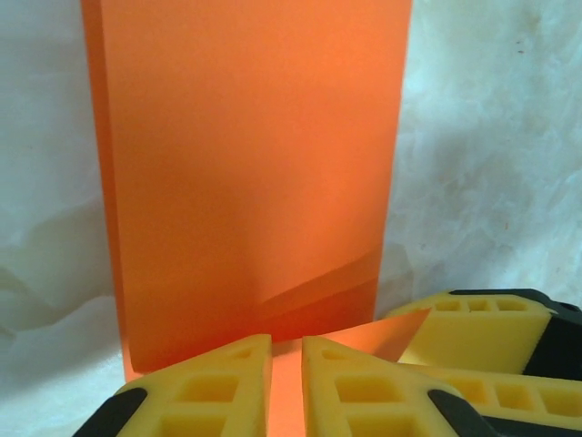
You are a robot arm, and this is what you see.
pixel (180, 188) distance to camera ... 9.6 centimetres.
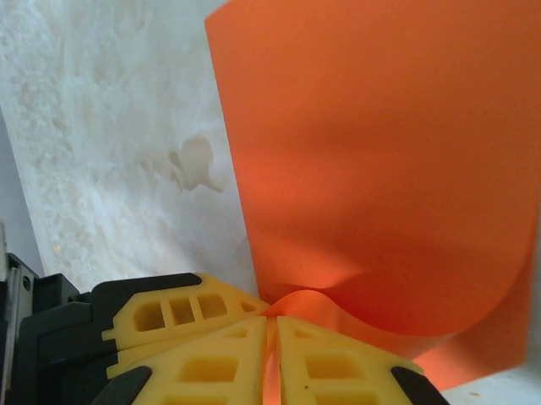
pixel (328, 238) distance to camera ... 11.4 centimetres.
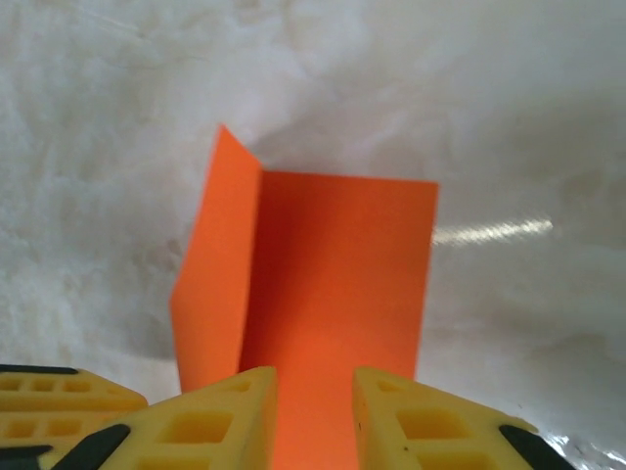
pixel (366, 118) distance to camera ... 12.9 centimetres.
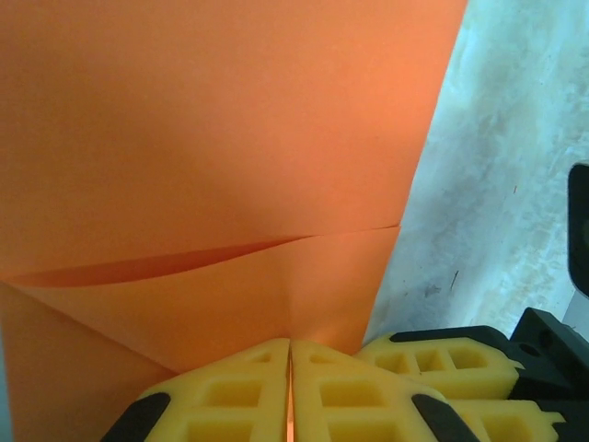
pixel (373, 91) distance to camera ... 8.5 centimetres.
